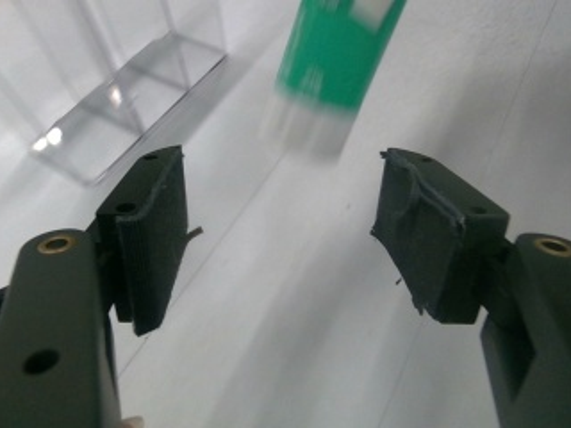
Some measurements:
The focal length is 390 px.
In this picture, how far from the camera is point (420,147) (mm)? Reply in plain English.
From where the picture was taken, point (420,147) is about 206 mm away.
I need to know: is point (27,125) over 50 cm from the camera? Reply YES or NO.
NO
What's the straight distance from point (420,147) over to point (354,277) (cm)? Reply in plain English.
Point (420,147) and point (354,277) sit about 8.3 cm from each other.
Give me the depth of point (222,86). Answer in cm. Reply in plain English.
The depth of point (222,86) is 23.6 cm.
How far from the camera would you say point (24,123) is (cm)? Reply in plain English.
Along the camera's viewing axis, point (24,123) is 22.6 cm out.
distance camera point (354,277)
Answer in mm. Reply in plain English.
Seen from the camera, point (354,277) lies at a depth of 168 mm.
